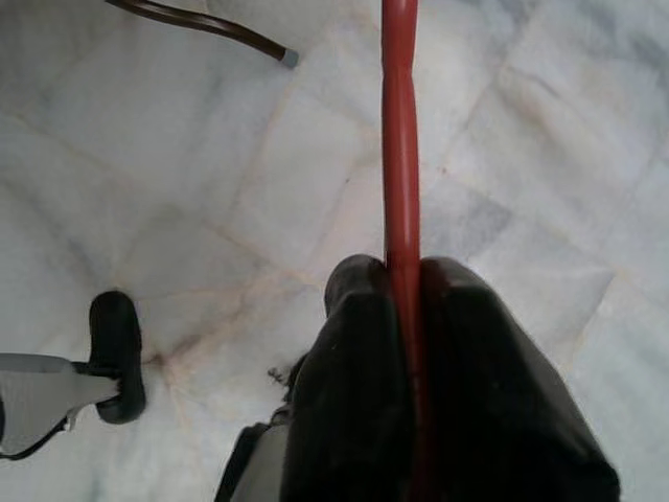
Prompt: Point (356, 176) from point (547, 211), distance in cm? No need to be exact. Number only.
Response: 30

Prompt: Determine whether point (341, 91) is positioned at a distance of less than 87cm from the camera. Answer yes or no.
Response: Yes

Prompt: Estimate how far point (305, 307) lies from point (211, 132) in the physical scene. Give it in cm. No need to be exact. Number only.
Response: 31

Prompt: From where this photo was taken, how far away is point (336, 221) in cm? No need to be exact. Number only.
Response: 65

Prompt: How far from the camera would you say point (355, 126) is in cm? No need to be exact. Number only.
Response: 66

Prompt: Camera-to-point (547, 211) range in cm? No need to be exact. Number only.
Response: 66

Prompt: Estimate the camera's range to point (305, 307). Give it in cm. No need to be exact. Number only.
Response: 64

